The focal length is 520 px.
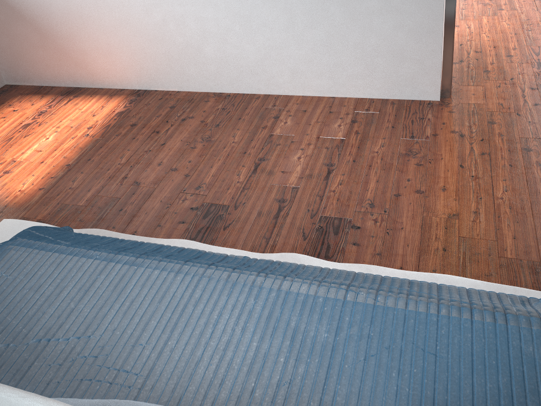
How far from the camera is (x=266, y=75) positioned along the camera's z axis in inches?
119

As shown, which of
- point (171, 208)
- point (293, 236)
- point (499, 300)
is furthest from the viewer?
point (171, 208)

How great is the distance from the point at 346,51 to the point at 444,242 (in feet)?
4.08

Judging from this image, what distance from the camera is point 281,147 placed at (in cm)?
263

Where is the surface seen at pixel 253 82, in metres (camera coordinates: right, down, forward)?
(-0.10, -0.72, 3.07)

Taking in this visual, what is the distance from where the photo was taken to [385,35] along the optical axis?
104 inches

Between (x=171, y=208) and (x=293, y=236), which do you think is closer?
(x=293, y=236)

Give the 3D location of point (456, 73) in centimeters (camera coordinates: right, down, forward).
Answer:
(110, -76, 301)

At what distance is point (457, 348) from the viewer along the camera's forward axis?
4.34ft

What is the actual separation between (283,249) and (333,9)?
1.33 metres

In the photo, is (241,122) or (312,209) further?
(241,122)

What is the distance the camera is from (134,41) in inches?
123

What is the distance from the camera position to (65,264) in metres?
1.71

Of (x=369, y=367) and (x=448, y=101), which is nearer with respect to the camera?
(x=369, y=367)

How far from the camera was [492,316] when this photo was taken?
138cm

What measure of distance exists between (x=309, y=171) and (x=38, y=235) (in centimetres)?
117

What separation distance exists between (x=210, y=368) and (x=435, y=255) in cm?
97

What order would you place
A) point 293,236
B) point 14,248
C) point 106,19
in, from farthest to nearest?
point 106,19 > point 293,236 > point 14,248

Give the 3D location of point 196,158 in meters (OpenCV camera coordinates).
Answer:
(-0.37, -0.22, 2.64)

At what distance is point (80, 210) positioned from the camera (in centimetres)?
242

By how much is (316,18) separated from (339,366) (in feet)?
6.32

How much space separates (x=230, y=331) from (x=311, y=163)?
47.4 inches

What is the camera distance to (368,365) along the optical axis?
1320 millimetres
